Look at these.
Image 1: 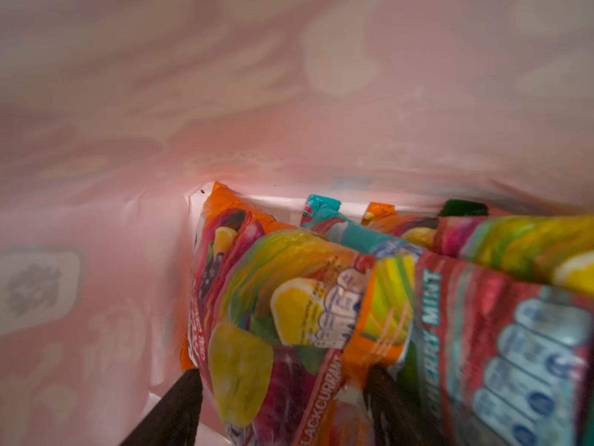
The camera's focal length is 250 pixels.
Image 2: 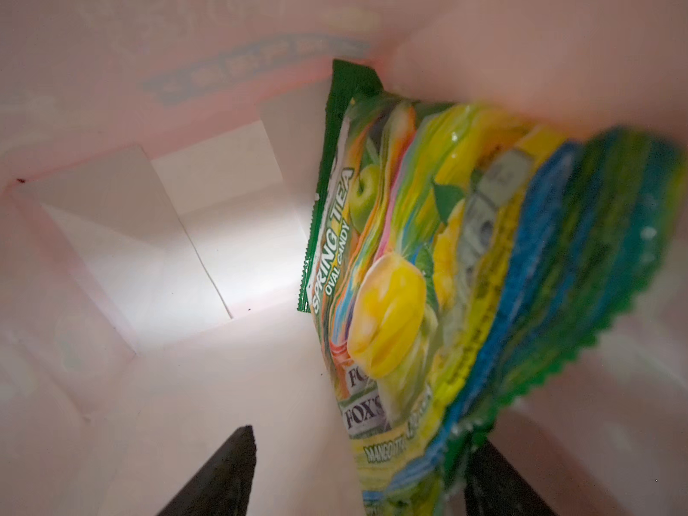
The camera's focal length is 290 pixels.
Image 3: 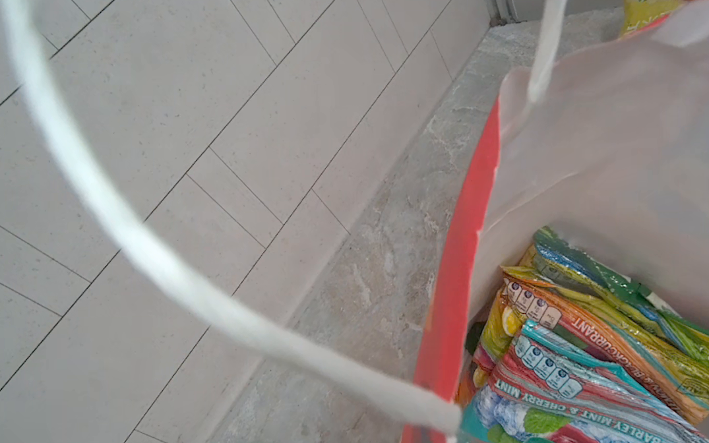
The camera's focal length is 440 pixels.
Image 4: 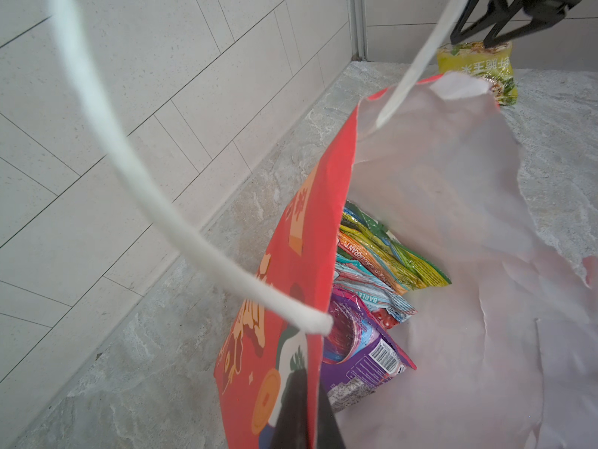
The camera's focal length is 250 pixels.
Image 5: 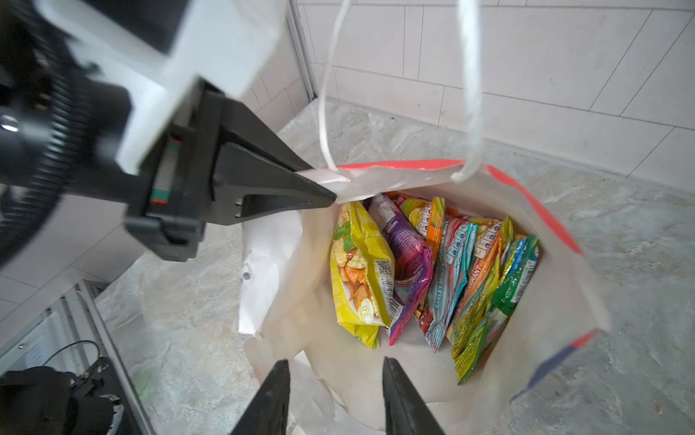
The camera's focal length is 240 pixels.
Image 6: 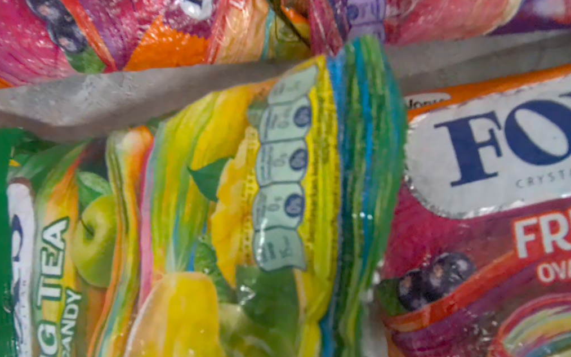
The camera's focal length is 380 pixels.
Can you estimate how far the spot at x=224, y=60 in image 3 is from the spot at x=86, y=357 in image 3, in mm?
Around 323 millimetres.

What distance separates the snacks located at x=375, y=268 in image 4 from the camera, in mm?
It's 307 millimetres away.

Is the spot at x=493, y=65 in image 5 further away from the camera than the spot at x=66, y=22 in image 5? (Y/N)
Y

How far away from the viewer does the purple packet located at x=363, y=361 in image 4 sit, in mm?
Roughly 255 millimetres from the viewpoint.

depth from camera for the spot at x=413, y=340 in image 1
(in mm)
Roughly 82 millimetres from the viewpoint.

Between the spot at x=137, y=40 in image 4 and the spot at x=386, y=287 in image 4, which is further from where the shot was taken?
The spot at x=137, y=40 in image 4, by depth.

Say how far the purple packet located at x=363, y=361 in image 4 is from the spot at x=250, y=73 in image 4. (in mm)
It's about 534 millimetres.

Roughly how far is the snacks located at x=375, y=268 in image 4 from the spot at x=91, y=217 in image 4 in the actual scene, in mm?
Roughly 431 millimetres.

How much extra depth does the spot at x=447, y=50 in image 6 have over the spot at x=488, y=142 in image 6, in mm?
Looks like 30 millimetres.

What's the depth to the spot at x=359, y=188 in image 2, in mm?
I'd say 122 millimetres.

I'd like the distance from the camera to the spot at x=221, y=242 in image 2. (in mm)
205 millimetres.

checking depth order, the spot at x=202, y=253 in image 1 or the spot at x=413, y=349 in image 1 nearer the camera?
The spot at x=413, y=349 in image 1.

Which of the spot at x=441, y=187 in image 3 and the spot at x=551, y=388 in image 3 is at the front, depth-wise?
The spot at x=551, y=388 in image 3 is in front.

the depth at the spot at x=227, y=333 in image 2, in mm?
Close to 213 millimetres.

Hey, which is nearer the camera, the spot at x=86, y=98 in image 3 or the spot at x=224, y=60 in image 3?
The spot at x=86, y=98 in image 3, by the look of it.

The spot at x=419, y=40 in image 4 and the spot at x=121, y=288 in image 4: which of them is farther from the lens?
I'd go with the spot at x=419, y=40 in image 4.

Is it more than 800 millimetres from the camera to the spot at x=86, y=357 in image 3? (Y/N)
N

